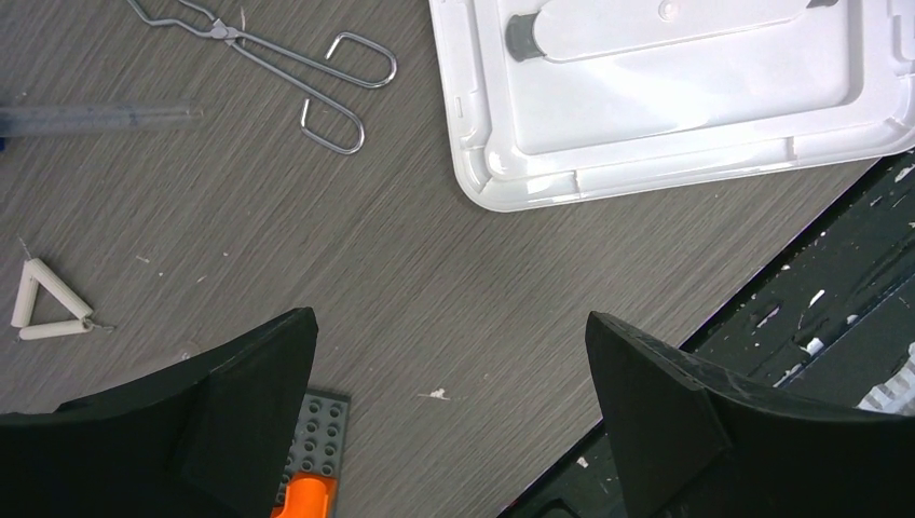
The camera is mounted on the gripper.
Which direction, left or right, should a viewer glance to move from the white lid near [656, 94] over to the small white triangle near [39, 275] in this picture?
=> Left.
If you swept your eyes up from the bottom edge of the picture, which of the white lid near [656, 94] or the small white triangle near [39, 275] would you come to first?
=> The small white triangle.
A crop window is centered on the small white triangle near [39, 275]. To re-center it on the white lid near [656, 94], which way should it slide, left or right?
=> Right.
